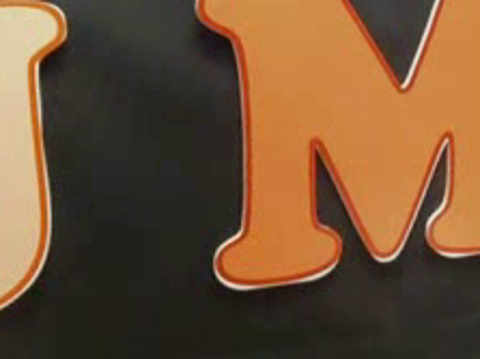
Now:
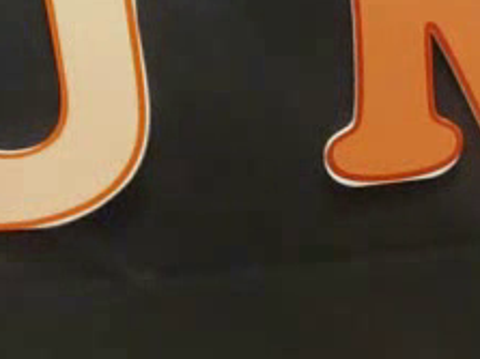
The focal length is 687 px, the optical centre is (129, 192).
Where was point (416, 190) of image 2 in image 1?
[298, 292]
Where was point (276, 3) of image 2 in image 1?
[171, 118]
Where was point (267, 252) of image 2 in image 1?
[159, 349]
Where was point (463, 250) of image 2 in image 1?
[342, 343]
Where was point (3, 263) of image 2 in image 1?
out of view
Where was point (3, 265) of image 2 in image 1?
out of view
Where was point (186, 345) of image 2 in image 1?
out of view
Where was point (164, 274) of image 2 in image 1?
out of view
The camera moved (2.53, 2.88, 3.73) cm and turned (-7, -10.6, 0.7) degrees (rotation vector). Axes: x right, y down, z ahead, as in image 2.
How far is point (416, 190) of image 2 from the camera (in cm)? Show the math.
Match in image 1: (298, 292)
Lens distortion: too large to triangulate
Depth by eye ≈ 55.3 cm
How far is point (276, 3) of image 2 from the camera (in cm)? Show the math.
Match in image 1: (171, 118)
Lens distortion: too large to triangulate
Depth by eye ≈ 54.6 cm
